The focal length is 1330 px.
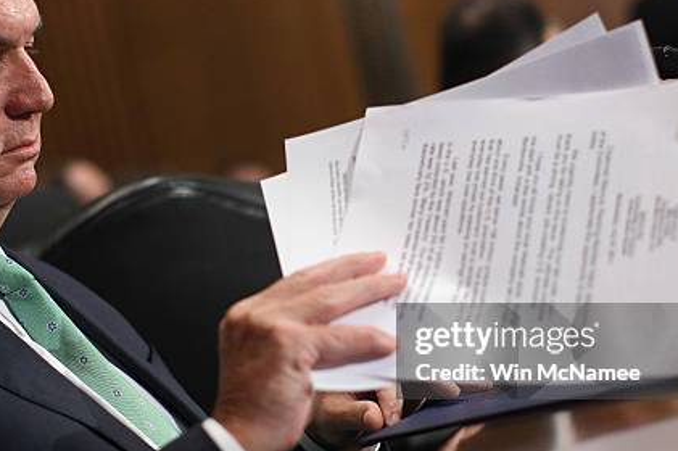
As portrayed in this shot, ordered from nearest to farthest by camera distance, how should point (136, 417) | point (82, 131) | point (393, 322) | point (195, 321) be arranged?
1. point (393, 322)
2. point (136, 417)
3. point (195, 321)
4. point (82, 131)

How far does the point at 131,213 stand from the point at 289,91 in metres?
3.64

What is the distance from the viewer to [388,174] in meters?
1.31

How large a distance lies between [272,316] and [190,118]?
5.01 meters

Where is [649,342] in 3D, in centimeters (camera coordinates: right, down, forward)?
(28, 10, 119)

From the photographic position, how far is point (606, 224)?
1.20m

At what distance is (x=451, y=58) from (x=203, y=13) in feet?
8.92

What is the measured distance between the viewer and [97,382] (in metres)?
1.59

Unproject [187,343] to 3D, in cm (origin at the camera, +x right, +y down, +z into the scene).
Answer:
(-29, 22, 250)

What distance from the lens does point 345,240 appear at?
129 cm

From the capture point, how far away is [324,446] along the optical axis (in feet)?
5.73

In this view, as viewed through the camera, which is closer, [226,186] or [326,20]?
[226,186]

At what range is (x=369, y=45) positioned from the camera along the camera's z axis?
614cm

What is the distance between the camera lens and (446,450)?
146 centimetres

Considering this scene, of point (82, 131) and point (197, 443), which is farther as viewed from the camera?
point (82, 131)

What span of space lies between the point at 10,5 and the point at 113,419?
0.50m

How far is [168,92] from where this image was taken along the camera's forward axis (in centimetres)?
612

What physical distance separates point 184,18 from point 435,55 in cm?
119

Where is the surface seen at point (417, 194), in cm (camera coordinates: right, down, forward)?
(8, -3, 128)

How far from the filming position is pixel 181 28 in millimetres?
6098

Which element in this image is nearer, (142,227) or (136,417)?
(136,417)

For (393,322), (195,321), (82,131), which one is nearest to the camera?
(393,322)

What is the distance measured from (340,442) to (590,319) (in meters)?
0.58
